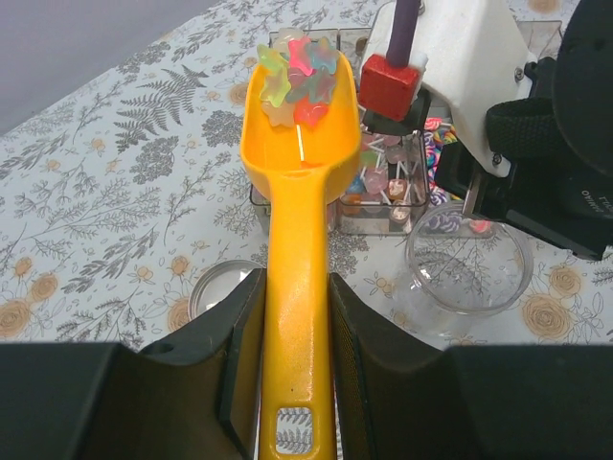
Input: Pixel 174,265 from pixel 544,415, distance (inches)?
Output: About 15.0 inches.
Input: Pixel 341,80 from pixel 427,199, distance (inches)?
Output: About 6.1 inches.
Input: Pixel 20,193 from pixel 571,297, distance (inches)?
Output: About 23.4 inches.
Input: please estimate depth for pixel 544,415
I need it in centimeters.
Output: About 3.0 centimeters.
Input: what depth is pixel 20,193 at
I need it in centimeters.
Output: About 43.9 centimeters.
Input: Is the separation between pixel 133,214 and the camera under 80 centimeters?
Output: Yes.
